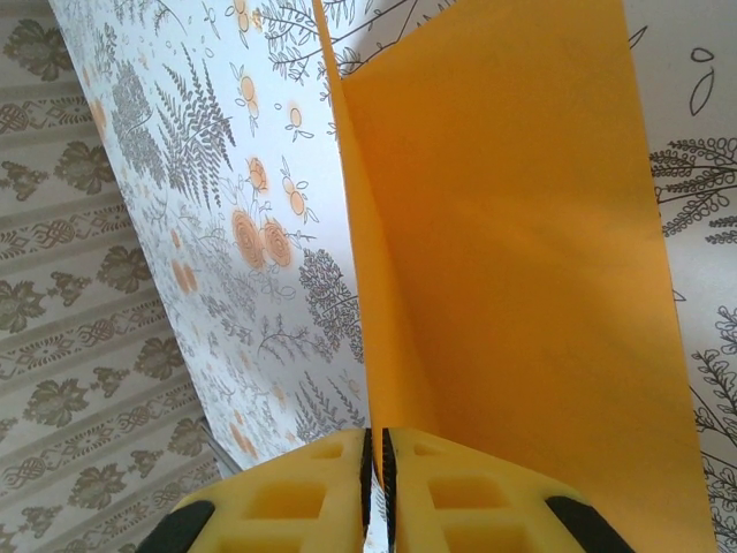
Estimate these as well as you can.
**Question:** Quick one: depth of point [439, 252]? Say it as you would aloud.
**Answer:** Sixteen centimetres

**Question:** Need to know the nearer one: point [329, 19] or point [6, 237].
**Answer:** Point [329, 19]

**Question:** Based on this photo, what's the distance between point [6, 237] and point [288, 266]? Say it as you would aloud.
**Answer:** Forty-nine centimetres

